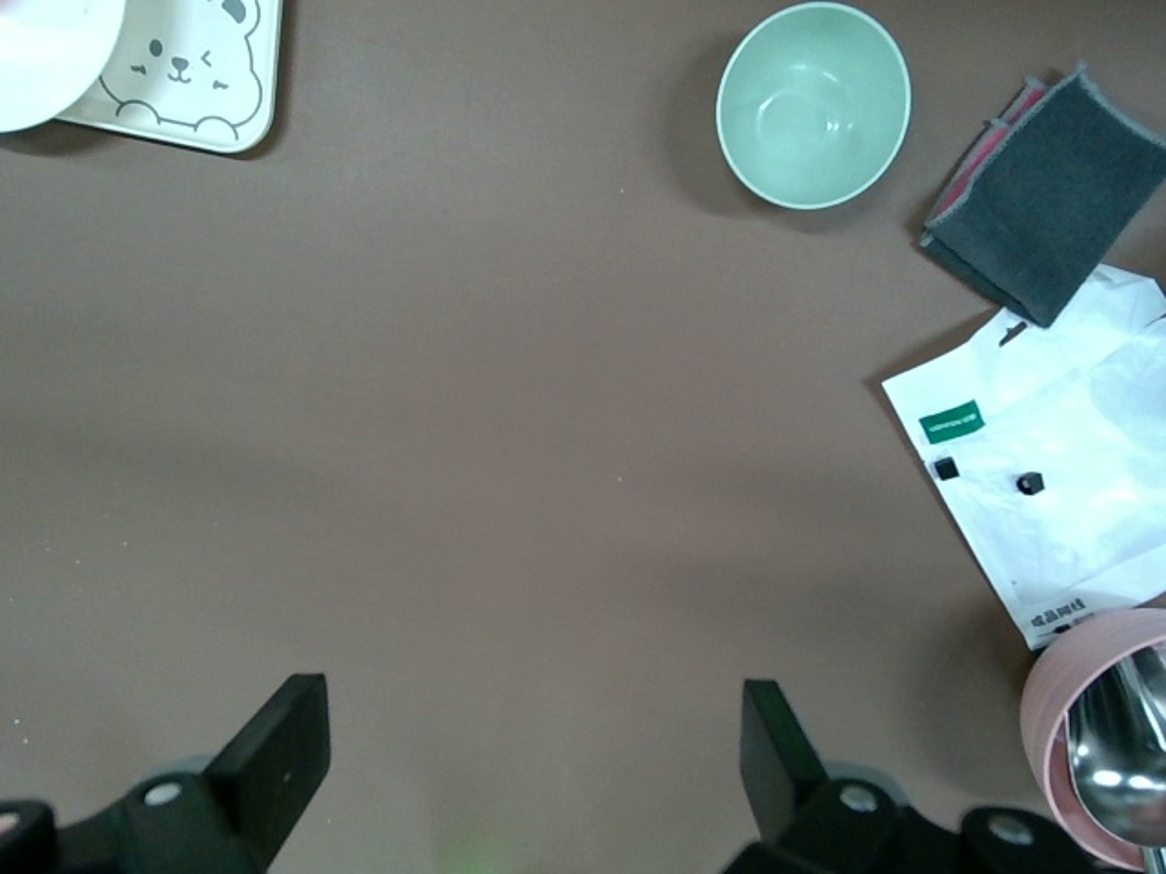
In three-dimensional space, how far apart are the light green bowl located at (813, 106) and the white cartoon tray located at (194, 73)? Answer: Approx. 43.2 cm.
